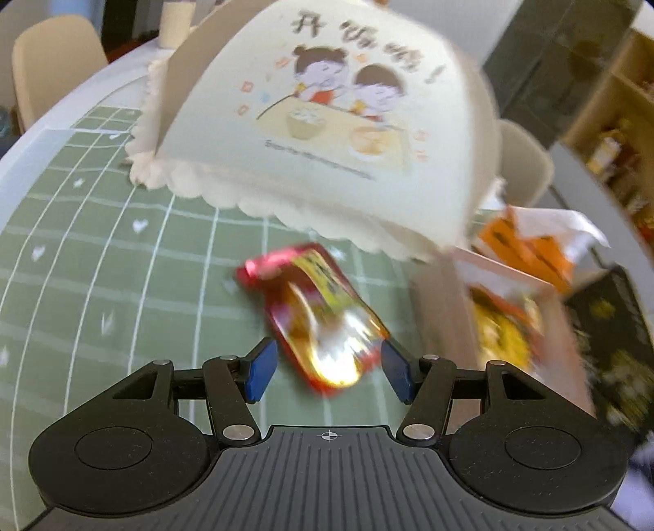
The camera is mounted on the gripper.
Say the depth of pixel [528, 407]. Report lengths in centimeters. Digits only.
6.2
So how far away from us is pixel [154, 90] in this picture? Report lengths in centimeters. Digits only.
38.5
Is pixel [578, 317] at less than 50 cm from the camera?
yes
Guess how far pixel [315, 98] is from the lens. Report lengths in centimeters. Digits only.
27.6
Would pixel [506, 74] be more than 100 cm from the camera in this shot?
yes
